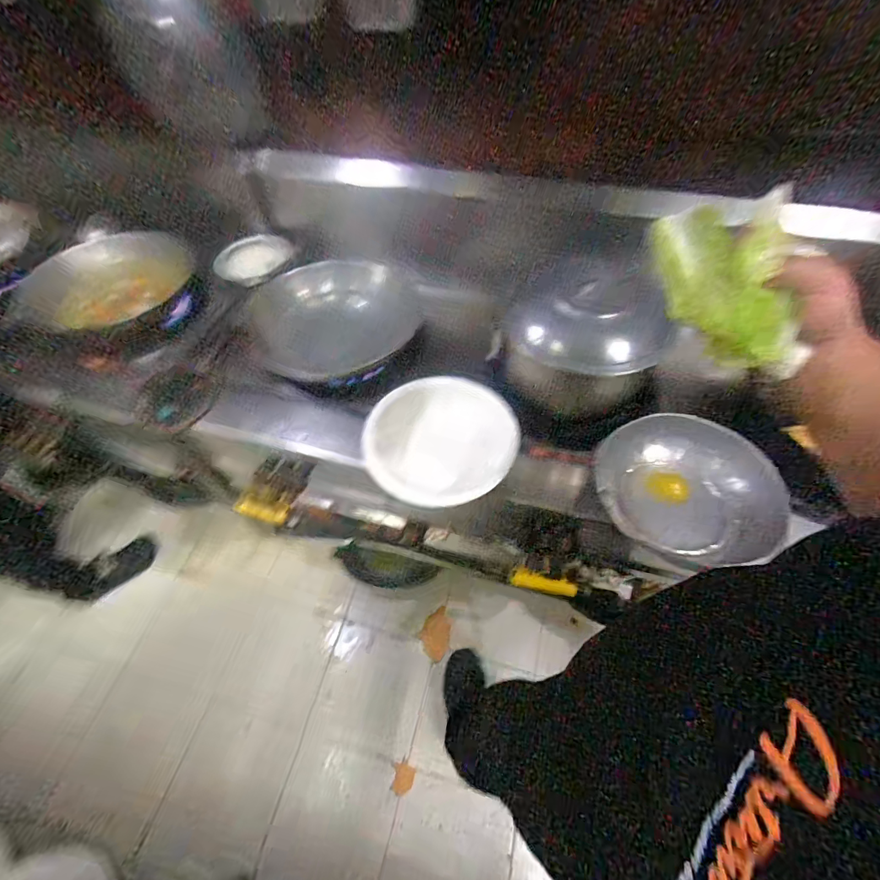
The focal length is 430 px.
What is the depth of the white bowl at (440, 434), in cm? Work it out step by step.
Edges: (360, 442), (520, 442)
Physical size ≈ 27.0 cm
Size in the image = 520 - 360 = 160 px
Distance = focal length * physical size / size in the image = 430 * 27.0 / 160 = 72.6 cm
